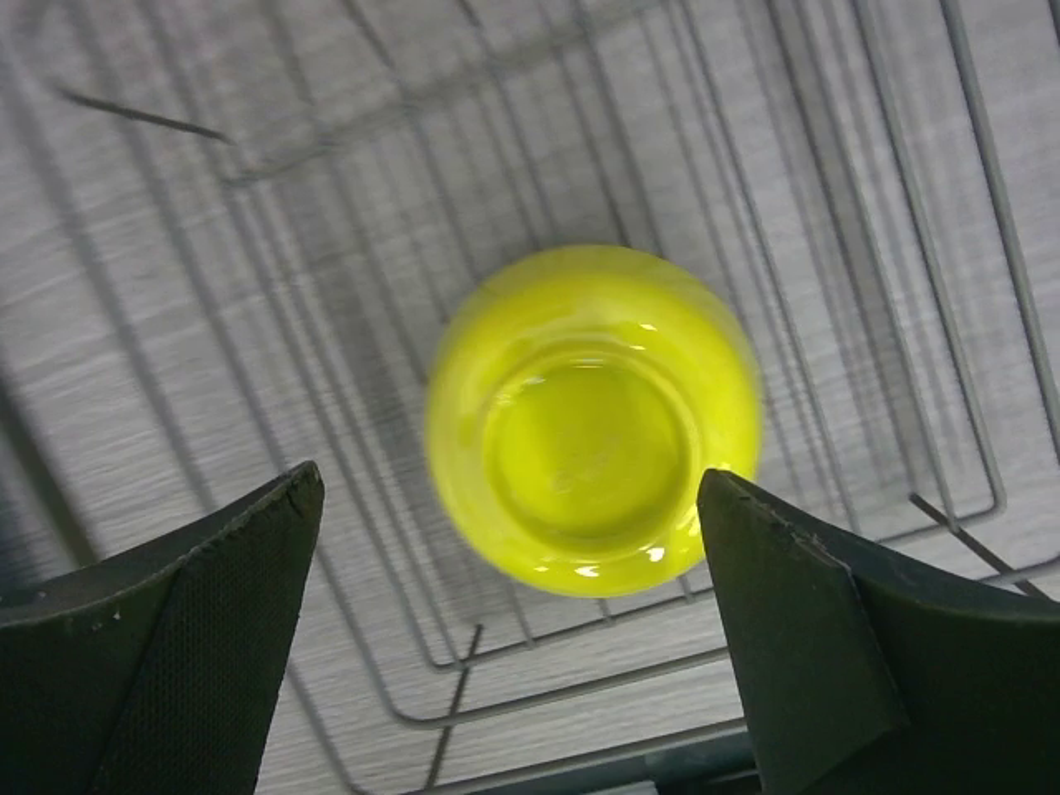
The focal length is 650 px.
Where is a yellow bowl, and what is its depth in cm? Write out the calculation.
Position in the image: (593, 385)
Edges: (428, 421), (759, 421)
Apparent size = 759 - 428 = 331 px
Real size ≈ 9.1 cm
Distance from the camera = focal length * real size / apparent size = 650 * 9.1 / 331 = 17.9 cm
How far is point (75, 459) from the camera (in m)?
0.274
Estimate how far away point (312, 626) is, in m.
0.276
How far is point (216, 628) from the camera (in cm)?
9.8
